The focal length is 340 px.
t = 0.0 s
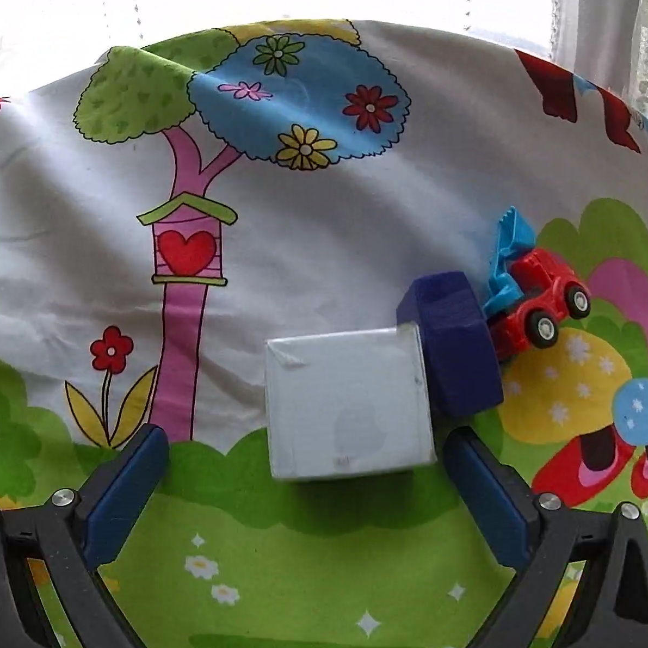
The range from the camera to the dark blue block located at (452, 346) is 99 millimetres.
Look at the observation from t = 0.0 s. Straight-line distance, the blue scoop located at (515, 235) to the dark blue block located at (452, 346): 62 millimetres.
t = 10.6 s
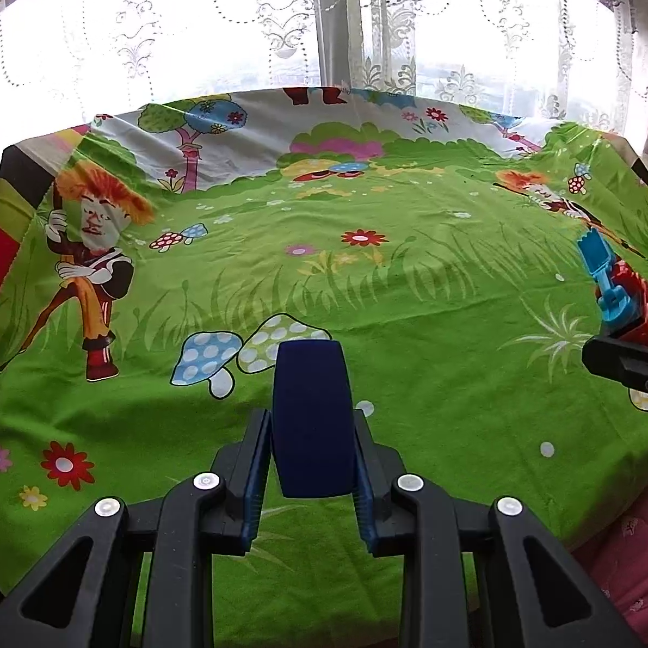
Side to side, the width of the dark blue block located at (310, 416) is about 23 millimetres.
